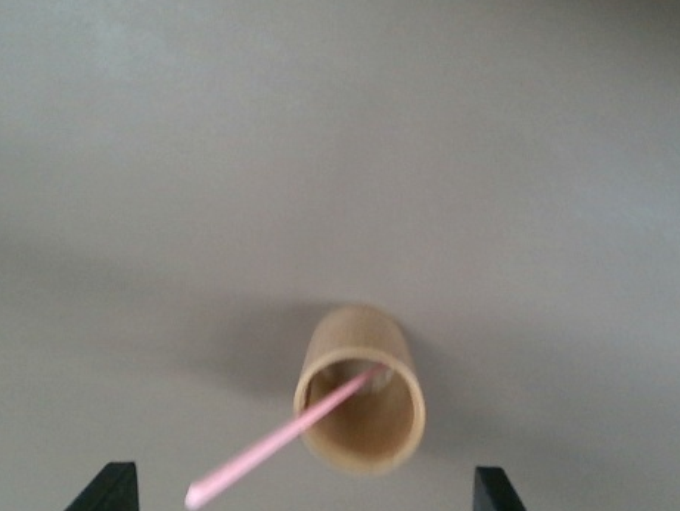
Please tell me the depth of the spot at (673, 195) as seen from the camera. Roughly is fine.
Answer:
Approximately 18 inches.
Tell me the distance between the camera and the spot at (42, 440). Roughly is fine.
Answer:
I'd say 19 inches.
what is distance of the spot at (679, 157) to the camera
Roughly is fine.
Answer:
The camera is 18 inches from the spot at (679, 157).
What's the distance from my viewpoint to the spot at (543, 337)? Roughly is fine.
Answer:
18 inches from the camera.
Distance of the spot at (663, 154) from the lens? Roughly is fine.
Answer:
Looks like 18 inches.
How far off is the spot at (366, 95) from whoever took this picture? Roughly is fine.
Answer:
About 17 inches.
